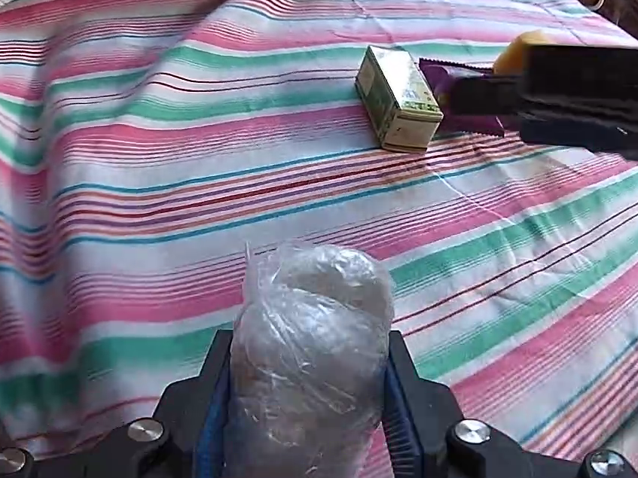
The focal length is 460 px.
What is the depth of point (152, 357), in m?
0.168
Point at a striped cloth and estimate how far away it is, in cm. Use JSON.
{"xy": [137, 176], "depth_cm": 22.9}
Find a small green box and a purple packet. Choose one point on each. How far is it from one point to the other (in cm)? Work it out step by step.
Small green box: at (398, 98), depth ≈ 27.8 cm
Purple packet: at (473, 123), depth ≈ 30.8 cm
Difference in the image plane ≈ 6.1 cm
Depth difference = 30.8 - 27.8 = 3.0 cm
Straight-line distance = √(difference in the image plane² + depth difference²) = √(6.1² + 3.0²) = 6.8 cm
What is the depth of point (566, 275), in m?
0.254
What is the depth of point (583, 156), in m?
0.345
